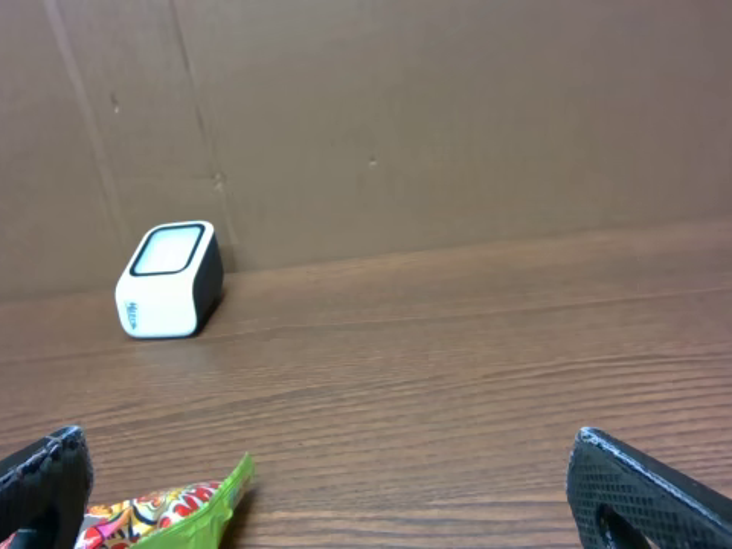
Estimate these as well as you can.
### How far into the scene is the surface at <174, 519>, counting from the camera (centimeters)? Tell me briefly.
Maybe 24.6 centimeters.

### Please tell me the depth of the surface at <650, 215> as seen from the camera. Measure in centimeters. Tell me briefly.
Its depth is about 62.5 centimeters.

### depth from camera for the surface at <630, 157>
Measure in centimeters. Tell me briefly.
Somewhere near 59.5 centimeters.

